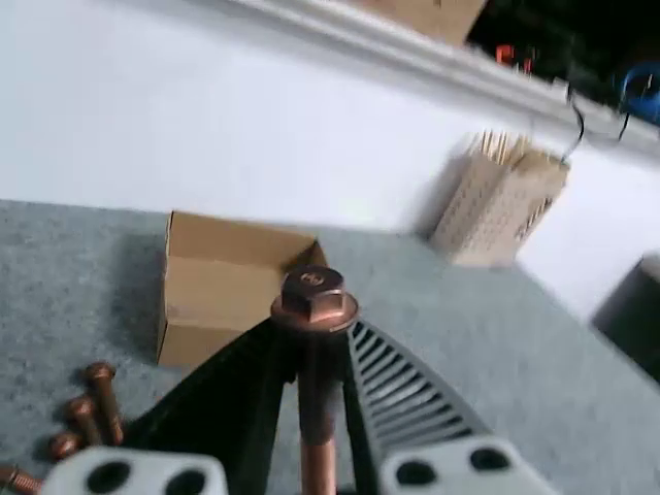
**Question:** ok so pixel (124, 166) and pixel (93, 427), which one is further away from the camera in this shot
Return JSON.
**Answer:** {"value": "pixel (124, 166)"}

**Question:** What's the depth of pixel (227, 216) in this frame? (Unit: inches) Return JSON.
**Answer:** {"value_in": 21.4}

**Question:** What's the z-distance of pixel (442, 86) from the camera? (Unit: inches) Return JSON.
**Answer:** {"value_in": 21.1}

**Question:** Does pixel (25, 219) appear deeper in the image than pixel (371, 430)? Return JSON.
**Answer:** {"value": true}

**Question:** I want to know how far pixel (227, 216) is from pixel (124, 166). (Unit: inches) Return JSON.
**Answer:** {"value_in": 4.9}

